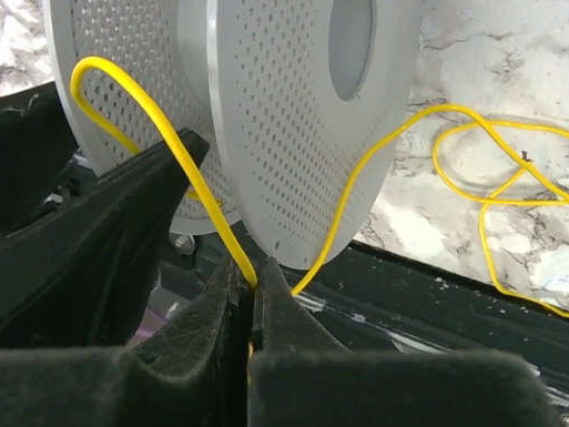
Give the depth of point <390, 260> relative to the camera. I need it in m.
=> about 0.361m
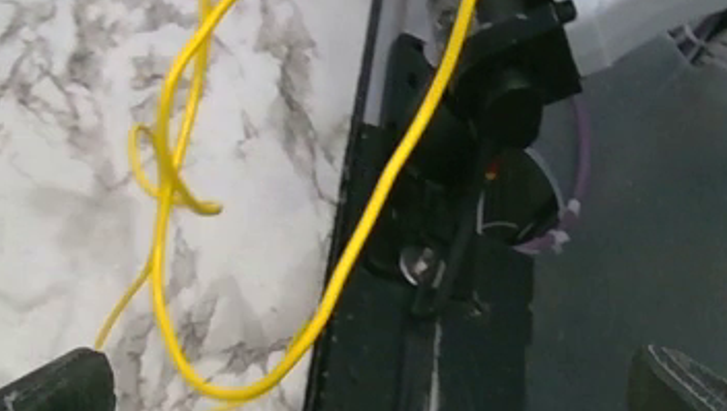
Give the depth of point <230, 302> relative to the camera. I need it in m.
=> about 0.456m
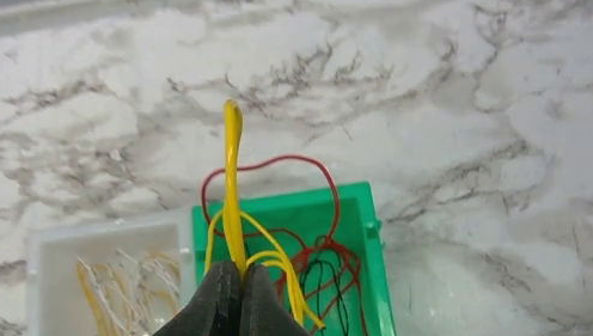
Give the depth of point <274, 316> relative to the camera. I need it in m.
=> about 0.099m
